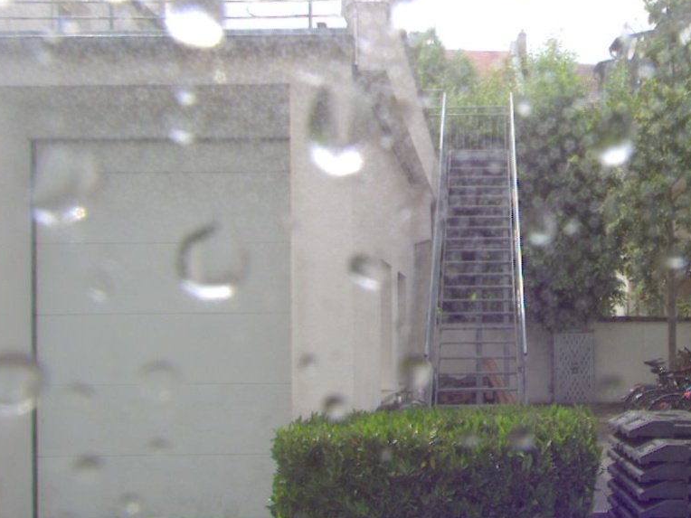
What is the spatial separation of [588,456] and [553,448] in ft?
1.03

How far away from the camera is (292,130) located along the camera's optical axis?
323 inches

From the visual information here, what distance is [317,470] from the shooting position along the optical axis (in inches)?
210

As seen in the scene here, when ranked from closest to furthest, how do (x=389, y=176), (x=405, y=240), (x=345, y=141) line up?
(x=345, y=141) → (x=389, y=176) → (x=405, y=240)

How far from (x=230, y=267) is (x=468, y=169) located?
8961mm

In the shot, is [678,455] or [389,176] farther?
[389,176]

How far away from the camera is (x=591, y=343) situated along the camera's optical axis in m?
17.3

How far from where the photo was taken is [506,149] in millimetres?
16463

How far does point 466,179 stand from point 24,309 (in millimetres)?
8213

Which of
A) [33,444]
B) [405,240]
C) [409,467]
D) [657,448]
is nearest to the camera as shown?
[409,467]

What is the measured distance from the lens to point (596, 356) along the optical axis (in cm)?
1766

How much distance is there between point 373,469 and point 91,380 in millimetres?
3902

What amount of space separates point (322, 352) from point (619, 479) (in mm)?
2604

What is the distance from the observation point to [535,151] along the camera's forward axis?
18.3 m

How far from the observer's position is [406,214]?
38.8 ft

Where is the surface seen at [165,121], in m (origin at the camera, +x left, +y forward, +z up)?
(1.55, 8.41, 1.16)

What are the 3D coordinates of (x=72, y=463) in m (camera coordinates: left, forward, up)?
(2.39, 8.39, -1.77)

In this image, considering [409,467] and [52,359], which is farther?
[52,359]

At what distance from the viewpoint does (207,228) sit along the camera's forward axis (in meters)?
8.37

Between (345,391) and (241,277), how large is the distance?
159 centimetres

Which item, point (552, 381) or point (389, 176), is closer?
point (389, 176)

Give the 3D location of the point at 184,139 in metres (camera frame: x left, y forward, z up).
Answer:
(1.39, 8.42, 1.01)

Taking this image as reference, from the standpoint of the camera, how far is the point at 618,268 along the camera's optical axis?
1759 cm
